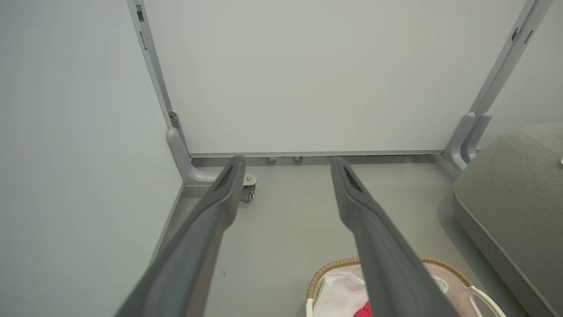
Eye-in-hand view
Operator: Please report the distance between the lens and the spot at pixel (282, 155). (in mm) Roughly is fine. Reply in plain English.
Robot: The depth of the spot at pixel (282, 155) is 746 mm.
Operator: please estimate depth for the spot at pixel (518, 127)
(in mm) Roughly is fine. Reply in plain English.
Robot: The spot at pixel (518, 127) is at a depth of 749 mm.
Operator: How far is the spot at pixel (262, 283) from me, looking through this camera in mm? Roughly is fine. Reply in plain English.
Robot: The spot at pixel (262, 283) is at a depth of 485 mm.
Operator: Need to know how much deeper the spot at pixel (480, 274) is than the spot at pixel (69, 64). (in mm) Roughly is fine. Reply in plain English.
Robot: From the viewpoint, the spot at pixel (480, 274) is farther than the spot at pixel (69, 64) by approximately 259 mm.
